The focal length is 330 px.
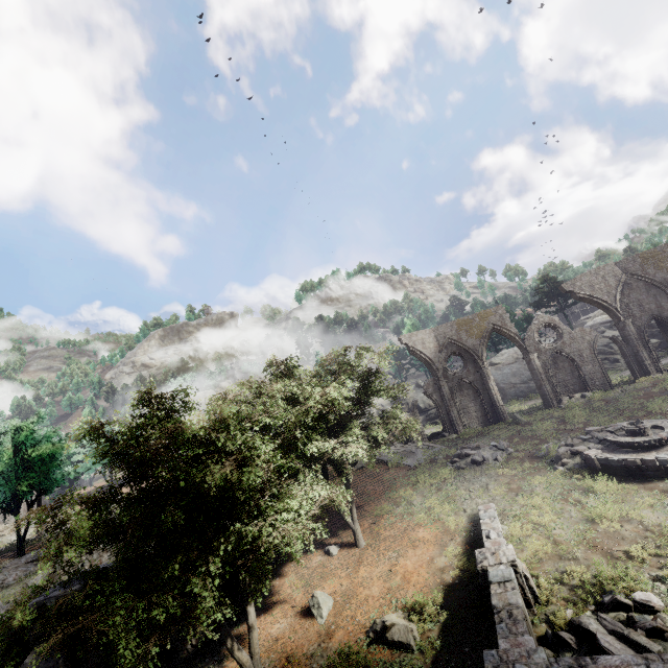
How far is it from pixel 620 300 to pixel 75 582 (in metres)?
37.9

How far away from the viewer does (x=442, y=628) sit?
10.9 meters

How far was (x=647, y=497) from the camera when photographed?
13633 millimetres

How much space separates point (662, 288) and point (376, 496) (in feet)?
94.3

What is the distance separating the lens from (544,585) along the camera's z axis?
440 inches

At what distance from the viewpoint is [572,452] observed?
59.9ft

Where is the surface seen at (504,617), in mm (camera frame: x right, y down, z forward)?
(4359, 7238, 8531)

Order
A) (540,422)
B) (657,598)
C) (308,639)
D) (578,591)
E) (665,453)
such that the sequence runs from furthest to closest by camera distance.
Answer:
(540,422) > (665,453) > (308,639) > (578,591) > (657,598)

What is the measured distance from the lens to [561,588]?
11008 mm

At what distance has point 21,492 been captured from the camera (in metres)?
27.4

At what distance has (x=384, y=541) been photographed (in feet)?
54.1

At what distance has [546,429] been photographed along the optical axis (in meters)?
23.7

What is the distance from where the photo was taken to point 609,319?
206ft

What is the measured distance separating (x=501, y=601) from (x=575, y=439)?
14220mm

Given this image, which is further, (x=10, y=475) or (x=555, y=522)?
(x=10, y=475)

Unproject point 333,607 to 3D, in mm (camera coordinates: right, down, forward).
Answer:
(-21, 10799, 13164)

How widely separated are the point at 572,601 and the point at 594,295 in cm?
2638

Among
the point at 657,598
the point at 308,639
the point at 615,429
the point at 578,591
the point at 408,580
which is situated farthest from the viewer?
the point at 615,429

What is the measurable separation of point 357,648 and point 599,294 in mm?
31554

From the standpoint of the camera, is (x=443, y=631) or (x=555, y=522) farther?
(x=555, y=522)

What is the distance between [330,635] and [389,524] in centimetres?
665

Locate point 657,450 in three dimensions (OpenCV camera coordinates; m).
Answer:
(15.30, 5.51, 15.82)

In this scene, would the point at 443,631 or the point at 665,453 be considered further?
the point at 665,453
